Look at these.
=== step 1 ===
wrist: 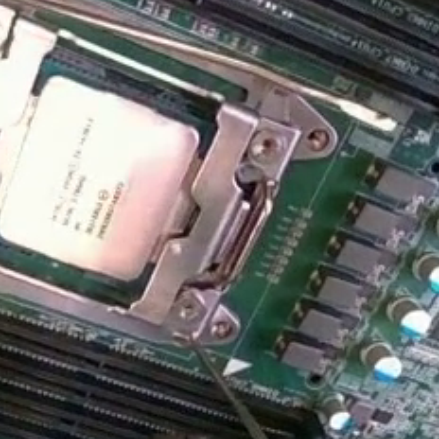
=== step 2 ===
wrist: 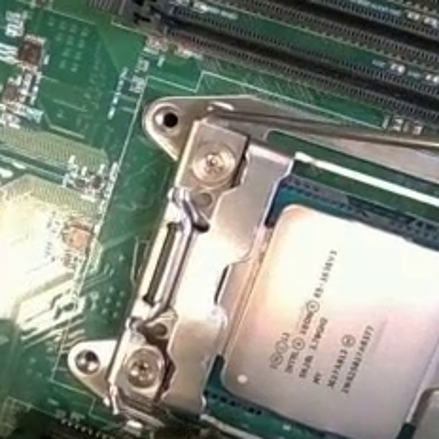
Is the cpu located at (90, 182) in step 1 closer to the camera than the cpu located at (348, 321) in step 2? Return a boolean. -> false
